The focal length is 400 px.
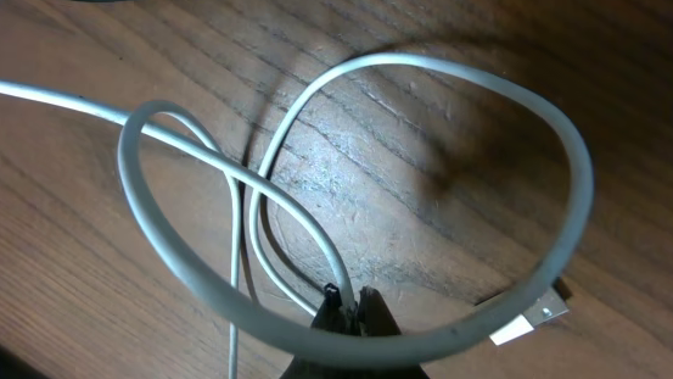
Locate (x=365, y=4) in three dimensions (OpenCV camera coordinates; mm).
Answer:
(8, -51, 107)

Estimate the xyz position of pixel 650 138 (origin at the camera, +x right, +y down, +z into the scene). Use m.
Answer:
(0.080, -0.013, 0.098)

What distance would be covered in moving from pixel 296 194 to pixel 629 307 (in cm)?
10.9

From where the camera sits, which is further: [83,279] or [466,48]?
[83,279]

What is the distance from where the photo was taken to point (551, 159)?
0.352 feet

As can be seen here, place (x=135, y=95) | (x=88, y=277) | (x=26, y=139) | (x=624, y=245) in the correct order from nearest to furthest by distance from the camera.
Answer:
(x=624, y=245), (x=135, y=95), (x=26, y=139), (x=88, y=277)

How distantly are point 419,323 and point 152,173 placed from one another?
11.3cm

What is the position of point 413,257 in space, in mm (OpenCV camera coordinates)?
(26, 23, 131)

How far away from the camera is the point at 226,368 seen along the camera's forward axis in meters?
0.18

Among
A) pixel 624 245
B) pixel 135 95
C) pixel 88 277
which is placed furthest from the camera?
pixel 88 277

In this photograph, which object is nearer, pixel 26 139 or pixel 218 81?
pixel 218 81

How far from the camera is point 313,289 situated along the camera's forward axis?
148mm

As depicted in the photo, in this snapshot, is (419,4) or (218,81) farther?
(218,81)

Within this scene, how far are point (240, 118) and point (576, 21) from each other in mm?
99

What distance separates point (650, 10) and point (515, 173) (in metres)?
0.05

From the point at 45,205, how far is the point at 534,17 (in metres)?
0.20

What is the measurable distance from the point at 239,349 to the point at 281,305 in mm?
36

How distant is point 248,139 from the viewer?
0.436 feet

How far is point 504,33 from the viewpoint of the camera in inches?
3.92

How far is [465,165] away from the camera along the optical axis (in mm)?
115

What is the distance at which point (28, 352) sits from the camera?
22.4 centimetres

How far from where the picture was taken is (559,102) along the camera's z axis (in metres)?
0.10

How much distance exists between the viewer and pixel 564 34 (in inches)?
3.77
